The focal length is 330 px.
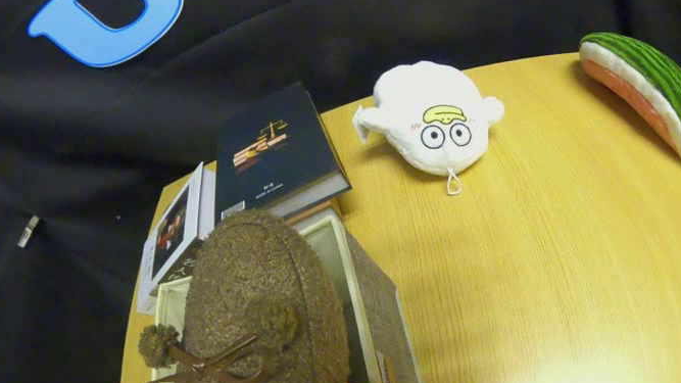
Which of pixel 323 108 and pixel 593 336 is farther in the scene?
pixel 323 108

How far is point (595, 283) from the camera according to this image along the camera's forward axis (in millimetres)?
269

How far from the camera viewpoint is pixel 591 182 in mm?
348

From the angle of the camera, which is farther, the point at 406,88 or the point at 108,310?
the point at 108,310

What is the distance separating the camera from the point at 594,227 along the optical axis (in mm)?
310

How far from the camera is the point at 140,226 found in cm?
90.8

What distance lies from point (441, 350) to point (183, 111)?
2.422ft

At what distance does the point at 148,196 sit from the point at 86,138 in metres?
0.28

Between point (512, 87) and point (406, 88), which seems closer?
point (406, 88)

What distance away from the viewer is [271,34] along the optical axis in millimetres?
613

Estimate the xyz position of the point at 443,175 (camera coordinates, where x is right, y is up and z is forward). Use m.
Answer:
(0.134, 0.028, 0.425)

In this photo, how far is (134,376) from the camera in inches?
16.94

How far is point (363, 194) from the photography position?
0.49 metres

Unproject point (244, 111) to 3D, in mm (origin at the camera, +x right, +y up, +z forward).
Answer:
(-168, 170, 574)

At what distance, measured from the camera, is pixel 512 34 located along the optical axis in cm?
63.7

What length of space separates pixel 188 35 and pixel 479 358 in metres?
0.78

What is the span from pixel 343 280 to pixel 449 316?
183 millimetres

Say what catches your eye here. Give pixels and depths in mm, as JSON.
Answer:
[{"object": "table", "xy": [581, 302], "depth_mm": 263}]
